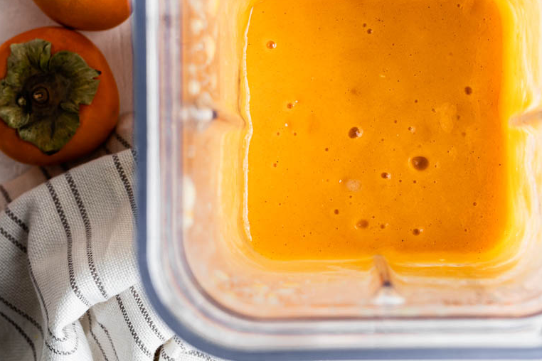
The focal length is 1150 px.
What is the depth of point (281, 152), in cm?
47.8
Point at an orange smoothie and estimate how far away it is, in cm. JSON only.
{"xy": [378, 124], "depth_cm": 48.0}
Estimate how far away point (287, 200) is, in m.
0.479
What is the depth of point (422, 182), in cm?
47.9
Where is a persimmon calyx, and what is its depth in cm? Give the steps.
Location: (43, 94)
Opposite edges: (38, 148), (49, 42)
Size in pixels = sqrt((49 - 38)^2 + (148 - 42)^2) = 107 px
Real size: about 4.9 cm
Depth = focal length * real size / size in pixels = 1150 * 4.9 / 107 = 52.7 cm
